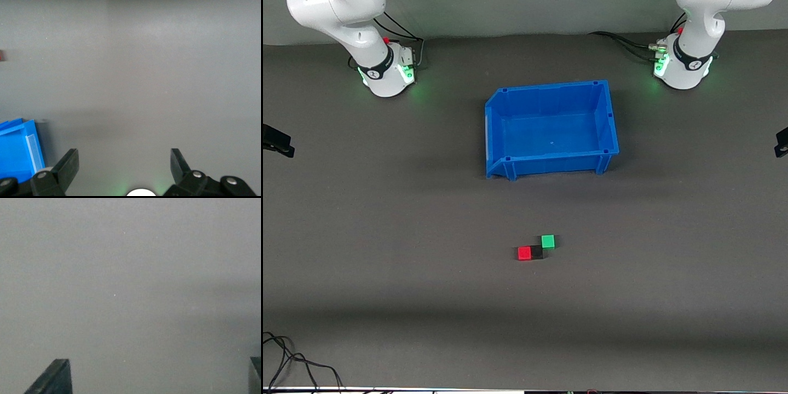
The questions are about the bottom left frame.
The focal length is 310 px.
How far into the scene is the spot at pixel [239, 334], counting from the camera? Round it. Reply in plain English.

The camera is separated from the spot at pixel [239, 334] by 24in.

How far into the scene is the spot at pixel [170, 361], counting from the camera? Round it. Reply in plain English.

The camera is separated from the spot at pixel [170, 361] by 26in.

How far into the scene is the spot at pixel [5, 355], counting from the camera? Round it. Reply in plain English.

The camera is separated from the spot at pixel [5, 355] by 28in.

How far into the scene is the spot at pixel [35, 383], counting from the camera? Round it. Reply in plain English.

The camera is separated from the spot at pixel [35, 383] by 5in.

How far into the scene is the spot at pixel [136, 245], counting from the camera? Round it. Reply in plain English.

The camera is separated from the spot at pixel [136, 245] by 23in.

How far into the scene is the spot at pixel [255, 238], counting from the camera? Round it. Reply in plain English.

The camera is separated from the spot at pixel [255, 238] by 22in.

